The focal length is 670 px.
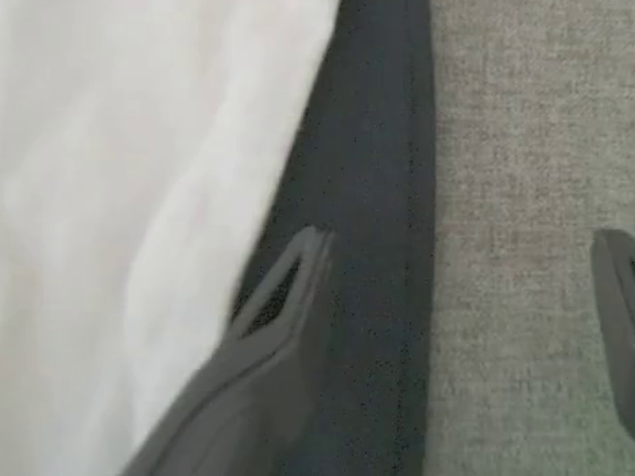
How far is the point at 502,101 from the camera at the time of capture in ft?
0.37

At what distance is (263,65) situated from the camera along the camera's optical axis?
11.5cm

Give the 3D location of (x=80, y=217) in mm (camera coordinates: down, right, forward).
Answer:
(-4, -37, 117)

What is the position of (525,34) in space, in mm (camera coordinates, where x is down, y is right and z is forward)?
(-37, 37, 114)

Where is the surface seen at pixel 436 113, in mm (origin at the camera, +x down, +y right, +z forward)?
(-22, 20, 113)

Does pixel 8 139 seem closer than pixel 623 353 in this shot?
No

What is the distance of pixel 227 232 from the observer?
0.11 metres

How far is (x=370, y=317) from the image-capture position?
108mm

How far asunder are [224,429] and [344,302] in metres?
0.03

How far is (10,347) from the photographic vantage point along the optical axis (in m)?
0.12

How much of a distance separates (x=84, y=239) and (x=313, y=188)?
0.04m

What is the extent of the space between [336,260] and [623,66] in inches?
2.45

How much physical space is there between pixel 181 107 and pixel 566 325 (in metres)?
0.07

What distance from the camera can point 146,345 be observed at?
110 millimetres

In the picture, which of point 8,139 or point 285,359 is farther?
point 8,139

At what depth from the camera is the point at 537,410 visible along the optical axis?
102mm

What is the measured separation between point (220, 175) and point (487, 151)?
0.146ft

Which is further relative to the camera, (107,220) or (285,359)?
(107,220)

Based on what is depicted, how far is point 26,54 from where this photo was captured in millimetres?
124

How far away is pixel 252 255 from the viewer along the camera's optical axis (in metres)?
0.11
